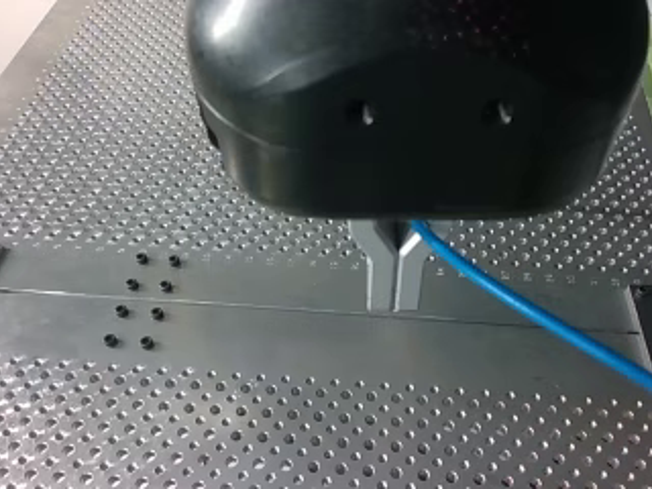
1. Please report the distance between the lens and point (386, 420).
It's about 47.0 cm away.
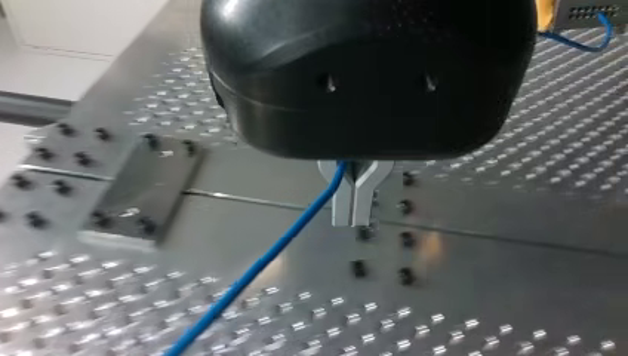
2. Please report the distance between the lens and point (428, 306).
It's about 27.1 cm away.
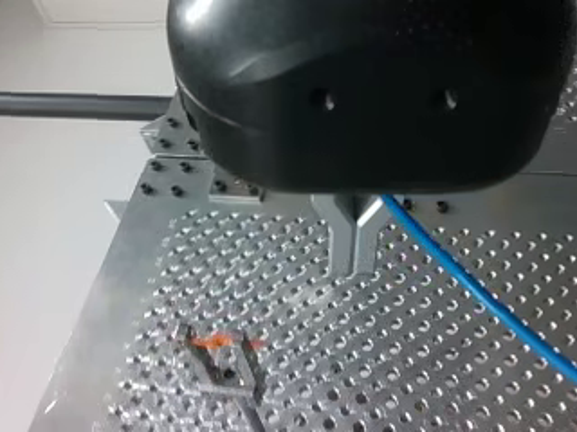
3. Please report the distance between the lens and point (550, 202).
It's about 45.5 cm away.
